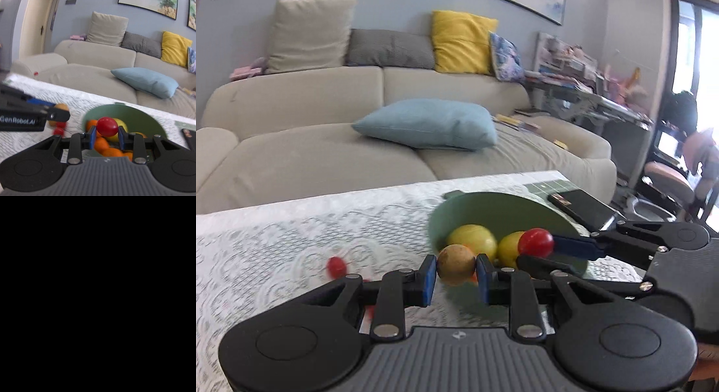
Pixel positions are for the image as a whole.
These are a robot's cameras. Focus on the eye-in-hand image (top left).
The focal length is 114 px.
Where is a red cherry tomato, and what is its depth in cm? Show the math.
Position in the image: (107, 126)
Edge pixels: (107, 116), (107, 136)
Apparent size = 136 - 116 = 20 px
Actual size ≈ 2.5 cm
Depth = focal length * actual size / apparent size = 114 * 2.5 / 20 = 14.2 cm
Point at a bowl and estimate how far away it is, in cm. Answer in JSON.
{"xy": [151, 122], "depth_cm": 28.5}
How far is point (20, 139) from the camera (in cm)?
21.9
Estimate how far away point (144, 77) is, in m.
0.684
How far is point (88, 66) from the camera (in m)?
1.025
